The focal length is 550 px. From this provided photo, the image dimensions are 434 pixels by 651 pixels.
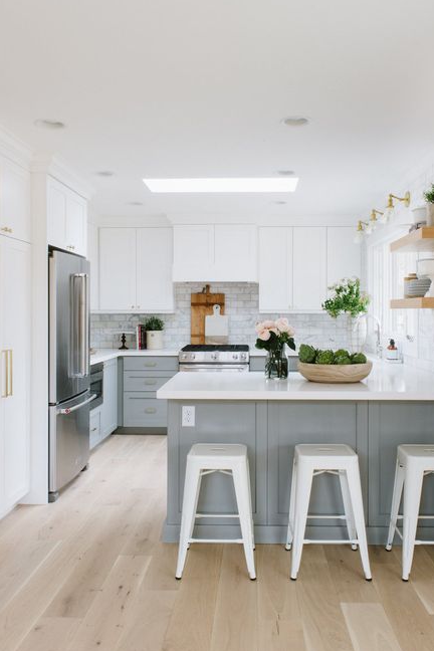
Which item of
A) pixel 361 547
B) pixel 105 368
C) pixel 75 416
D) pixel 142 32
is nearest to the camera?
pixel 142 32

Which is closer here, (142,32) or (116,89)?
(142,32)

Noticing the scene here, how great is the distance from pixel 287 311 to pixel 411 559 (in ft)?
12.4

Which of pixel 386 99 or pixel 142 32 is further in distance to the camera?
pixel 386 99

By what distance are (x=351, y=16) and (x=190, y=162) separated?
2.13 meters

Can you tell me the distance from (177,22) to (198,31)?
104 millimetres

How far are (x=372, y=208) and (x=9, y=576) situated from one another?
4.56 meters

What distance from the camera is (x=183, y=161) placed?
159 inches

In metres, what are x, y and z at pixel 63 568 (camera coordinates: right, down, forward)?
(-0.80, 1.28, 2.95)

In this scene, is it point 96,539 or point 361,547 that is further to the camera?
point 96,539

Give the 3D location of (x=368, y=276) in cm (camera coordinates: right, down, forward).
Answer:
(164, -53, 593)

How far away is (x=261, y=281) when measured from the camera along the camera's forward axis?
6.30 meters

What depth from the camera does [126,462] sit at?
16.6ft

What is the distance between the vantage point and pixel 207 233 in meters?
6.19

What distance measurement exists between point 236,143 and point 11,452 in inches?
98.8

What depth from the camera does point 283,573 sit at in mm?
2851

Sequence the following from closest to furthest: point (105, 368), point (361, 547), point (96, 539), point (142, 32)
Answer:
1. point (142, 32)
2. point (361, 547)
3. point (96, 539)
4. point (105, 368)

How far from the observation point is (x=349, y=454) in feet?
9.32

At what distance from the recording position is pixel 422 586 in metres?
2.69

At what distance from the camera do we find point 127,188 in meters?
4.95

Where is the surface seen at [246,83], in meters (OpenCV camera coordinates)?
(0.15, -1.18, 2.67)

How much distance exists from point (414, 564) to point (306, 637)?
3.19 ft

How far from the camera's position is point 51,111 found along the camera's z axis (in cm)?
306
